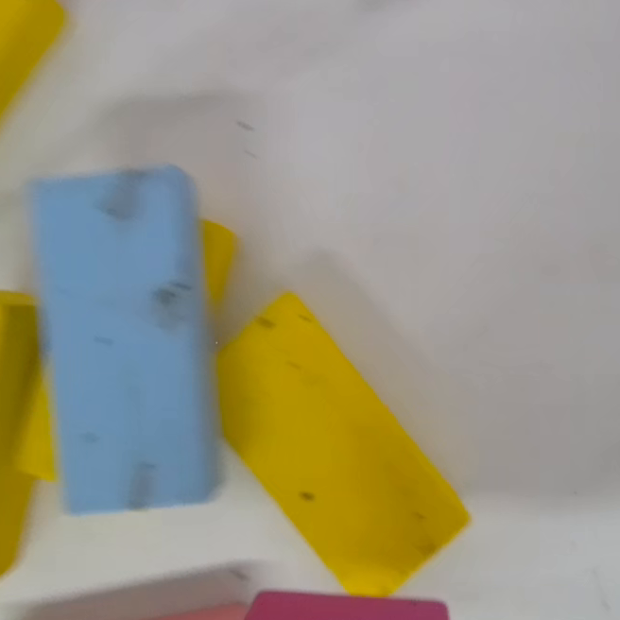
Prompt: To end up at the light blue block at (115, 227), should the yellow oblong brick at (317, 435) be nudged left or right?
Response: left

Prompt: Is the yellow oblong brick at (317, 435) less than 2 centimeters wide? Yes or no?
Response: no

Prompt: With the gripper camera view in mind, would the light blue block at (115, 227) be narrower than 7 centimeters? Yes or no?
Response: yes

